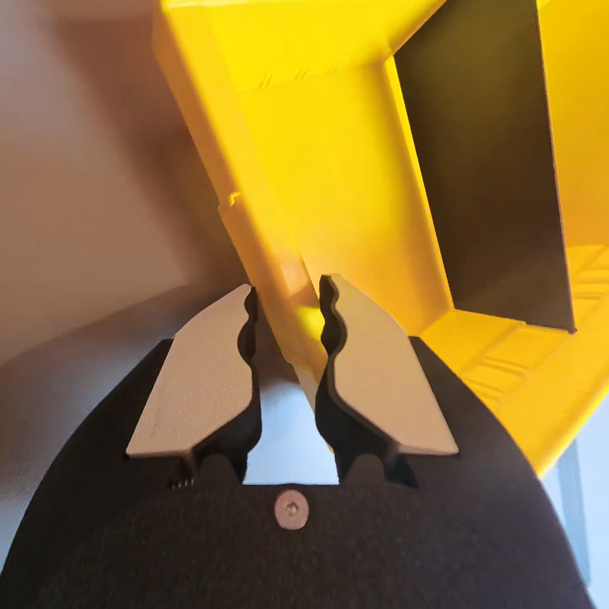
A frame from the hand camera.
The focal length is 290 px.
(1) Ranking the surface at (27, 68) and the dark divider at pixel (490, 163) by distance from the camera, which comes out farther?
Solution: It would be the dark divider at pixel (490, 163).
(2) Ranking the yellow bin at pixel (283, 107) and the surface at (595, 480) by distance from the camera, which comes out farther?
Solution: It would be the surface at (595, 480).
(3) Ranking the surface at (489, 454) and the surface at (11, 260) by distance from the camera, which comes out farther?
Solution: It would be the surface at (11, 260).
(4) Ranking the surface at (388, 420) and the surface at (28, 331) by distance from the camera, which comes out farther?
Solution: It would be the surface at (28, 331).
